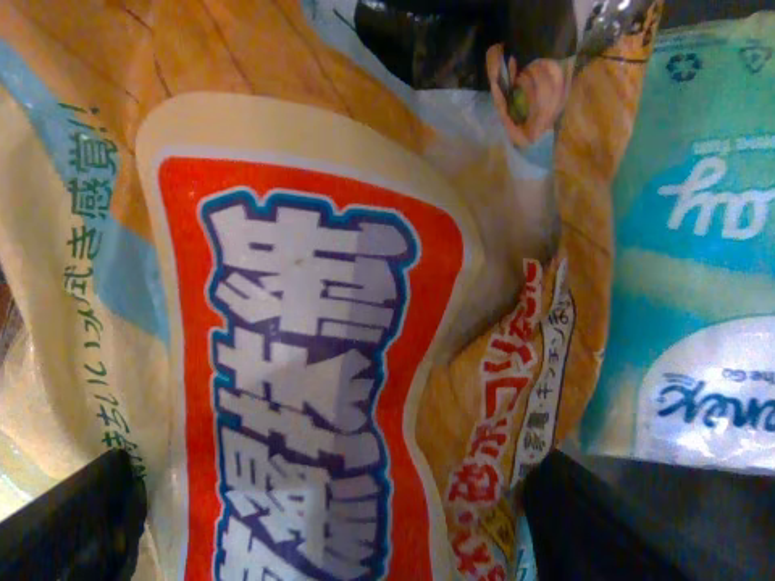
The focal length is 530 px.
How close are the fingertips to the packet @ (722,396), distance-wise?
6.9 centimeters

